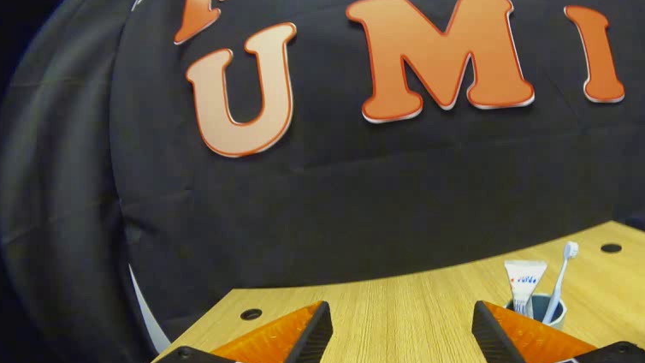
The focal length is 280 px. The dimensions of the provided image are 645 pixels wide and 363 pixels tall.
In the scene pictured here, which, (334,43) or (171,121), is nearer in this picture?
(334,43)

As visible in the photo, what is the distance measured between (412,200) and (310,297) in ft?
1.279

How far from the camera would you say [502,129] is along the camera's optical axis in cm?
47.0

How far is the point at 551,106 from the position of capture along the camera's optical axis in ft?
1.419

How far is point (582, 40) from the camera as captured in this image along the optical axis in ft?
1.178

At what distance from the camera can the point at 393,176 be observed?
0.544 meters

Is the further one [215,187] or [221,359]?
[215,187]

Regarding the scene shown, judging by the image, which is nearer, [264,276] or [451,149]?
[451,149]

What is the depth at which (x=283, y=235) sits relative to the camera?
63.6cm

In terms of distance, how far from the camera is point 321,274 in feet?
2.099

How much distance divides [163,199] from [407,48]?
2.449 ft

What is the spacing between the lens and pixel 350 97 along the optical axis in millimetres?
529

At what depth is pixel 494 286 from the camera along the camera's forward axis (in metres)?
0.489

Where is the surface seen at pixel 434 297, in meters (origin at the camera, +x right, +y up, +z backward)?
(0.244, -0.307, -0.538)

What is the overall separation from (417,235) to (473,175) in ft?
0.630

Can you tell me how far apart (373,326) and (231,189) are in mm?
474

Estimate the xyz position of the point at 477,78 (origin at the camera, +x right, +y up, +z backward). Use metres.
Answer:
(0.299, 0.246, -0.452)
